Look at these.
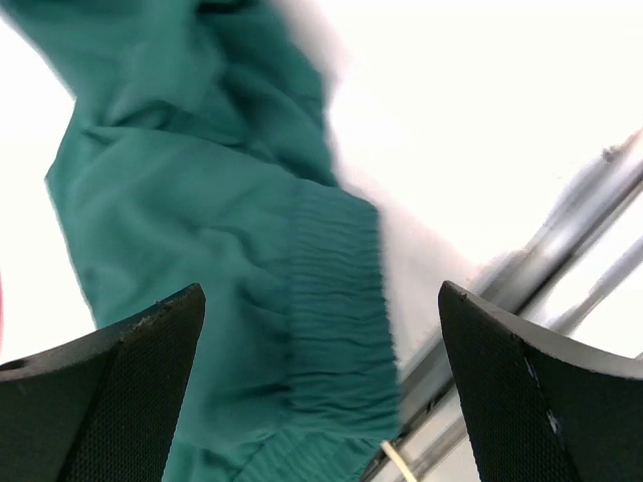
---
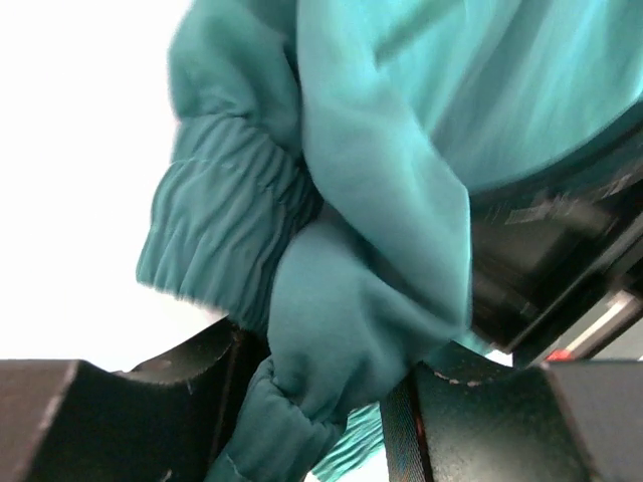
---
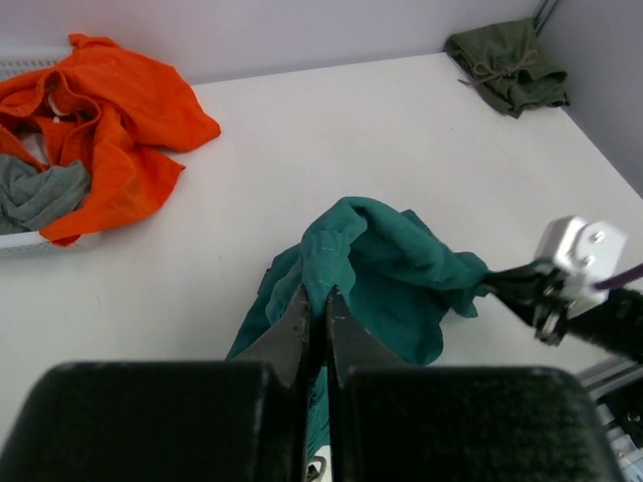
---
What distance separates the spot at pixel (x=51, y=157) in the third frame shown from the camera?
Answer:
0.526 meters or so.
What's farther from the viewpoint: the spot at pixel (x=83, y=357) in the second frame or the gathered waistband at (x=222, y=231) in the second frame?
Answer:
The spot at pixel (x=83, y=357) in the second frame, by depth.
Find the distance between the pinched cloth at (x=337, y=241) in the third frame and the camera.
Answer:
The camera is 0.160 meters from the pinched cloth at (x=337, y=241) in the third frame.
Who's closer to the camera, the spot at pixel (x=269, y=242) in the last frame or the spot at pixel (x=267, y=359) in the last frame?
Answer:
the spot at pixel (x=267, y=359) in the last frame
